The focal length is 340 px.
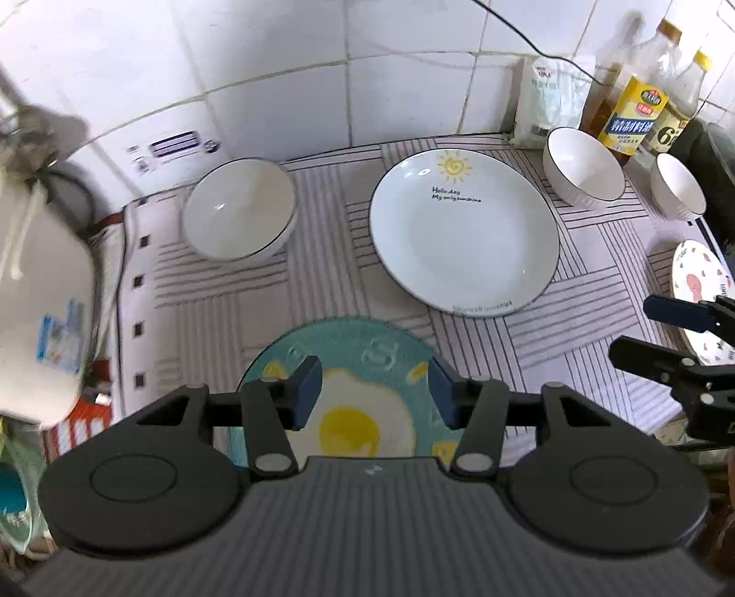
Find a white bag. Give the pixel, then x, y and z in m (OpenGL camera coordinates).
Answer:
(547, 101), at (0.215, 0.241, -0.347)

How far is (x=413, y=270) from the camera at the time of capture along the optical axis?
1.123 ft

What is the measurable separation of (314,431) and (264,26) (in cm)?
36.1

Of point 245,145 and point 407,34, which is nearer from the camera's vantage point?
point 407,34

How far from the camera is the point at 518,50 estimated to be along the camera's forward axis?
0.30m

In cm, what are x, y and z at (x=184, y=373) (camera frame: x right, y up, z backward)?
(-19.1, -8.0, -30.3)

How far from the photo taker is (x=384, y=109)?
37.5cm

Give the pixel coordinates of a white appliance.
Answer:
(42,299)

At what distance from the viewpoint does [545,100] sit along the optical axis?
0.35 m

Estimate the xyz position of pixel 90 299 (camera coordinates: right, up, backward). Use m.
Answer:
(-0.352, -0.008, -0.320)

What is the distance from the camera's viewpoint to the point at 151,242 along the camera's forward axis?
0.35 m

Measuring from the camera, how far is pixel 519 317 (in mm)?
339

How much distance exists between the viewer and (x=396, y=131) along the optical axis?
41.6cm

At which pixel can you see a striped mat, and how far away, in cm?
(322, 285), 34.6 cm

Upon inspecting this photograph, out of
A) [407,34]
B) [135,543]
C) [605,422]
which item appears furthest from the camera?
[407,34]

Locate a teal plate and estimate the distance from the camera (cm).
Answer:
(359, 349), 29.6 cm

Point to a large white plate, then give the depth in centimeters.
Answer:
[464,234], 36.8 centimeters

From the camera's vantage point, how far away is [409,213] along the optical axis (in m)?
0.37

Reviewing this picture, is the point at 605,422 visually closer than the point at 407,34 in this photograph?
Yes

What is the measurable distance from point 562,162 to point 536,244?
139mm

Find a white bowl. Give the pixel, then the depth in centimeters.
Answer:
(239, 209), 35.3 centimeters

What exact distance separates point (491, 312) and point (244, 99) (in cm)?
33.2

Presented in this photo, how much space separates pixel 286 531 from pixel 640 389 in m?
0.41
